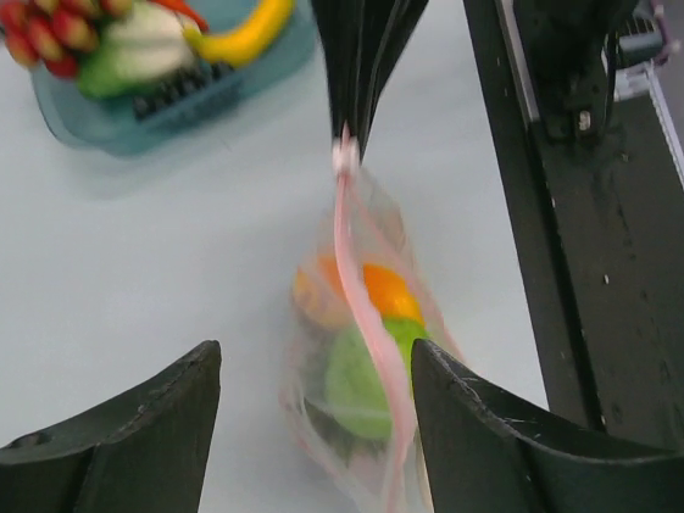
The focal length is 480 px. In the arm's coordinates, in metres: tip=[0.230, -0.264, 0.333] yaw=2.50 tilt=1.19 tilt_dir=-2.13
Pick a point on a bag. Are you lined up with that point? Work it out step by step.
Bag: at (363, 305)
Where the gripper would land if lowered vertically: (391, 414)
Gap right in the picture ≈ 0.012 m, ignoring height (the point only appears left of the landing spot because of the viewpoint)
Gap up in the picture ≈ 0.026 m
Picture right, in the arm's axes = (cos(yaw), sin(yaw)) = (cos(2.50), sin(2.50)) = (-0.801, 0.598)
Picture up, in the arm's axes = (-sin(yaw), cos(yaw)) = (-0.598, -0.801)
Move = gap right * picture right + gap up * picture up = 0.012 * (-0.801, 0.598) + 0.026 * (-0.598, -0.801) = (-0.025, -0.014) m
New position = tip + move = (0.230, -0.264) + (-0.025, -0.014) = (0.205, -0.278) m
Length of the move = sqrt((-0.025)^2 + (-0.014)^2) = 0.029 m
Lined up (within 0.02 m)? 0.029 >= 0.02, so no
